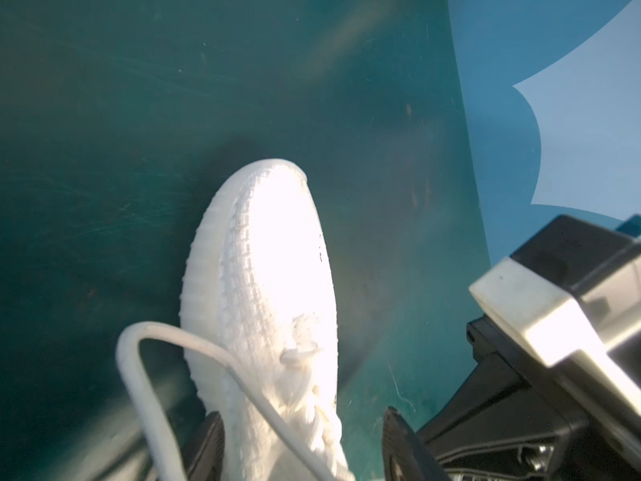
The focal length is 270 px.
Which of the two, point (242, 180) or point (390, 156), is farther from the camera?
point (390, 156)

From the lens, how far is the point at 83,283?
9.6 cm

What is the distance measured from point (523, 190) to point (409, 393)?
47.6 centimetres

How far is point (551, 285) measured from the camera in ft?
0.340

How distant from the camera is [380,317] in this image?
9.94 inches

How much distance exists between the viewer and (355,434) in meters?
0.210

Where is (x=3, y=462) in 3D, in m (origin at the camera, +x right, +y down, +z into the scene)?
(-0.102, 0.066, 0.075)

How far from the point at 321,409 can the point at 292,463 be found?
24mm

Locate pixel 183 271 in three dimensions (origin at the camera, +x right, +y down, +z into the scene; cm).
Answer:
(-6.6, 1.4, 12.4)

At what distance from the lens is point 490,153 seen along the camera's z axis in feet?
1.873

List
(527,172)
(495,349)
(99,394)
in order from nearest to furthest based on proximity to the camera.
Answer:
(99,394), (495,349), (527,172)

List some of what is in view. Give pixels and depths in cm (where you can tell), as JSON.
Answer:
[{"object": "shoe", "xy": [269, 292], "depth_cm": 11.7}, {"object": "lace", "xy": [130, 367]}]

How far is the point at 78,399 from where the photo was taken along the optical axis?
3.58 inches

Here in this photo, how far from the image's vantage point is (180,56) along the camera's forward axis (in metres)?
0.136

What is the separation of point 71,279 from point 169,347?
0.149ft

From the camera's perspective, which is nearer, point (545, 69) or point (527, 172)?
point (545, 69)

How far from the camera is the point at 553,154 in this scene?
525 mm

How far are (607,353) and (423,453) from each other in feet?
0.288
